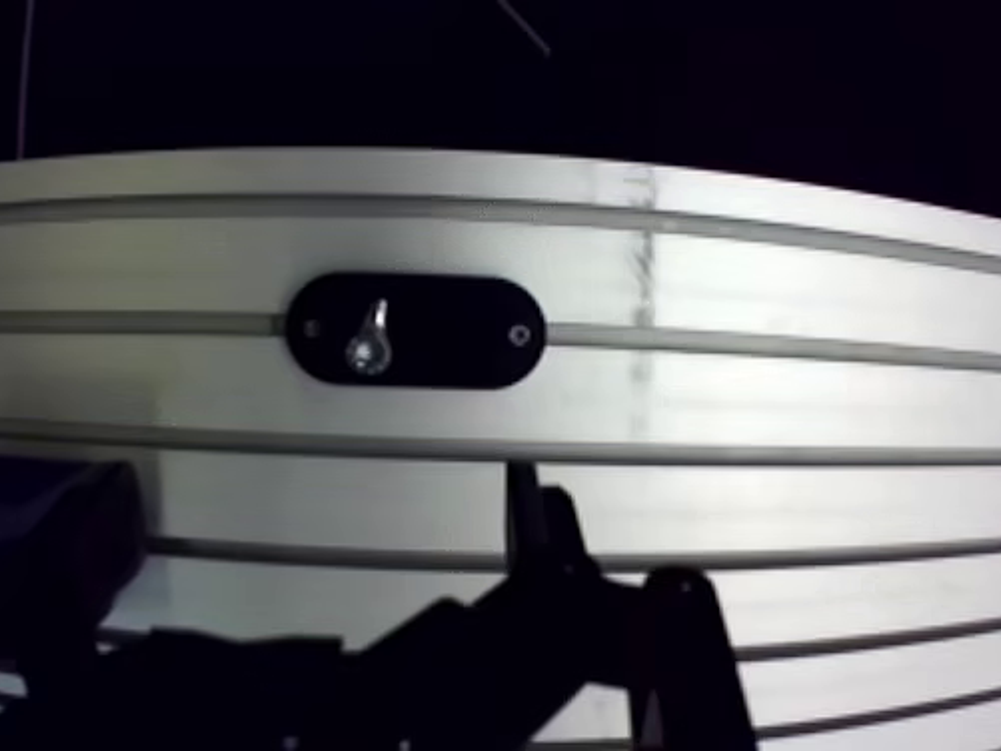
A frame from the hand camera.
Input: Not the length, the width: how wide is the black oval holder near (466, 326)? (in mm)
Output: 44 millimetres
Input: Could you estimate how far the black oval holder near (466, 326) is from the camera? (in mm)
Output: 302 millimetres
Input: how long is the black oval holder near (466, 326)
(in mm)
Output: 104 millimetres
